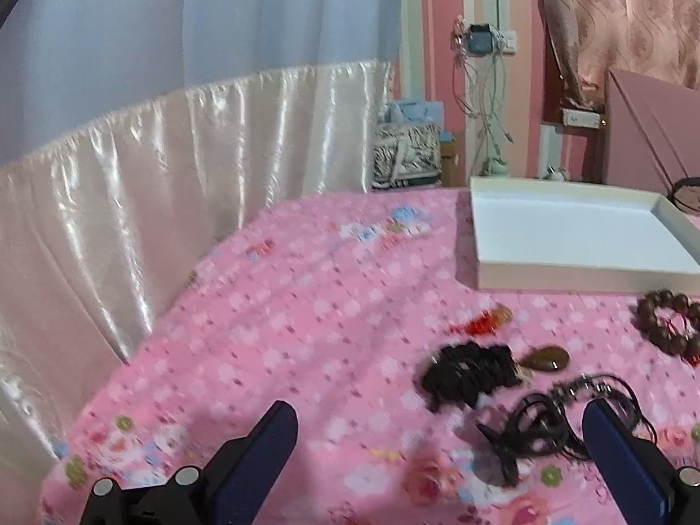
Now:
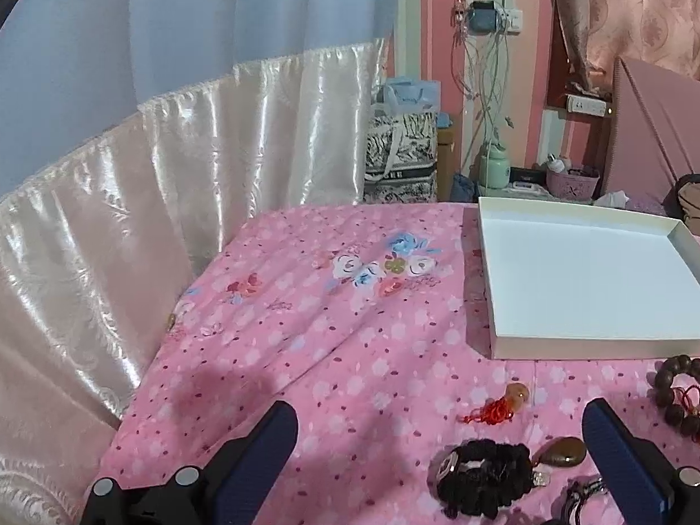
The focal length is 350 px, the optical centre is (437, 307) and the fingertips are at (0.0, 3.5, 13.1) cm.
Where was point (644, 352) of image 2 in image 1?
[625, 286]
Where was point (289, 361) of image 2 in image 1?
[296, 293]
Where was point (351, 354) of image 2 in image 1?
[351, 281]
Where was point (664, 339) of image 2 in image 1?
[642, 270]
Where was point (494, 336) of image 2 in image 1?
[479, 267]
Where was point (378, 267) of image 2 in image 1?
[379, 227]
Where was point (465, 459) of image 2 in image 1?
[449, 357]
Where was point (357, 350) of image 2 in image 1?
[356, 278]
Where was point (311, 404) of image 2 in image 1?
[311, 318]
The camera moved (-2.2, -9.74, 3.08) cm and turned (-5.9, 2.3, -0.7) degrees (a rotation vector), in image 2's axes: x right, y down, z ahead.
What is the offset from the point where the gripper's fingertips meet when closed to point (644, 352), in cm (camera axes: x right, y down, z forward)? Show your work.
Match in image 1: (625, 286)
Lens distortion: too large to triangulate
Depth ≈ 29.6 cm
Right of the camera ≈ 20.2 cm
Down from the camera ≈ 4.4 cm
Offset = (right, down, depth) - fingertips = (20.2, 4.4, 29.6) - (0.0, 3.5, 13.1) = (20.2, 0.9, 16.5) cm
Between the fingers? no
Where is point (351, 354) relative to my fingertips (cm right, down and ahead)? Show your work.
Match in image 1: (351, 281)
Lens distortion: small
With the camera's turn undone = (351, 281) rotated by (5.9, -2.3, 0.7) degrees = (335, 243)
Disparity in y = 243 - 354 = -111 px
Pixels from centre = 243 - 307 = -64 px
Depth = (focal length * move down - pixels from centre * move ahead) / disparity = (350 * (-9.74) - (-64) * 3.08) / (-111) = (-3409 - (-197.12)) / (-111) = -3211.88 / (-111) = 28.9 cm
Right of the camera ≈ -7.3 cm
Down from the camera ≈ 4.0 cm
Offset = (right, down, depth) - fingertips = (-7.3, 4.0, 28.9) - (0.0, 3.5, 13.1) = (-7.3, 0.5, 15.8) cm
Between the fingers? no
